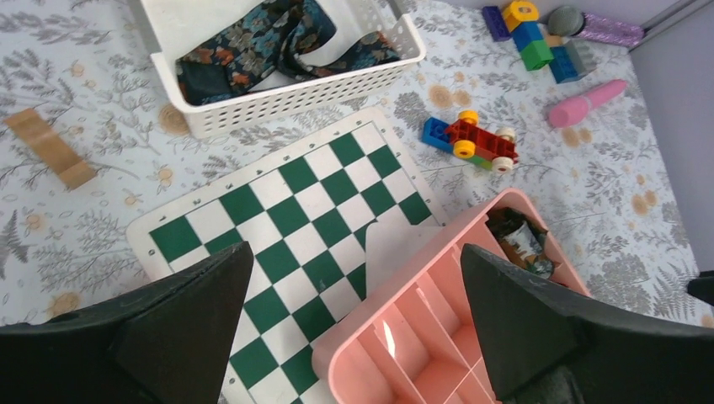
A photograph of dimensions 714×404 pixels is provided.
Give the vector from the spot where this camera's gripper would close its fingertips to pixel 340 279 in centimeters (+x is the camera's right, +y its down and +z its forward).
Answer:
(-1.9, 6.6, 26.6)

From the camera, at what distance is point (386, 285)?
0.393 meters

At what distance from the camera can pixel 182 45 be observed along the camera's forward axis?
1.362 ft

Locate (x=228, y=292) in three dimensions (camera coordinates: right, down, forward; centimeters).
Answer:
(-4.5, 3.0, 12.5)

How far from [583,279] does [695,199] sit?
1.123 ft

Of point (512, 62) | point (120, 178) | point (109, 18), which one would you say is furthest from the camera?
point (512, 62)

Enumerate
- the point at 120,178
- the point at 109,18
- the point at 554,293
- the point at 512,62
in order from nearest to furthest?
the point at 554,293 < the point at 120,178 < the point at 109,18 < the point at 512,62

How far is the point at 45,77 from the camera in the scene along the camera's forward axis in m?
0.361

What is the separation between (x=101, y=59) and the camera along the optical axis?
0.384 meters

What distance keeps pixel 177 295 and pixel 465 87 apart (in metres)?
0.559

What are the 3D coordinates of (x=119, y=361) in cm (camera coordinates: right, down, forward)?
(-4.6, 3.0, 6.9)

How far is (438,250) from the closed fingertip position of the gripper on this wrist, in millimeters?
235

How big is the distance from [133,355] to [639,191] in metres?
0.808

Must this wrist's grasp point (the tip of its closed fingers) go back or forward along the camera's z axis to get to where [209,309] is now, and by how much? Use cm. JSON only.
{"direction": "back", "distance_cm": 4.1}

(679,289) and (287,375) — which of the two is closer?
(287,375)

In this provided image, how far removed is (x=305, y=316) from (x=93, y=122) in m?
0.297

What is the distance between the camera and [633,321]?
7.0 cm

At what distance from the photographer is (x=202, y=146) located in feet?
1.311

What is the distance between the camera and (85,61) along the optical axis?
0.378m

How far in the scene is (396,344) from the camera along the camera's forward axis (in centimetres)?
40.7

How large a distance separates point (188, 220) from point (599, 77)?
30.37 inches

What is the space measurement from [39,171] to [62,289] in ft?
0.380

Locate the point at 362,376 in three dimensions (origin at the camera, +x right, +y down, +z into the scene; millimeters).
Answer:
(4, 178, 376)

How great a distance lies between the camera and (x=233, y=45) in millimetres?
426

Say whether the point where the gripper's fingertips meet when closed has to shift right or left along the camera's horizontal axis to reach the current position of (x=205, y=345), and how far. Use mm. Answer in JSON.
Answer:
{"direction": "left", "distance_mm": 43}

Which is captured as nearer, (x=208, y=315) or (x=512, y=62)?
(x=208, y=315)

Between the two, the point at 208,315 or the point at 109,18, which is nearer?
the point at 208,315
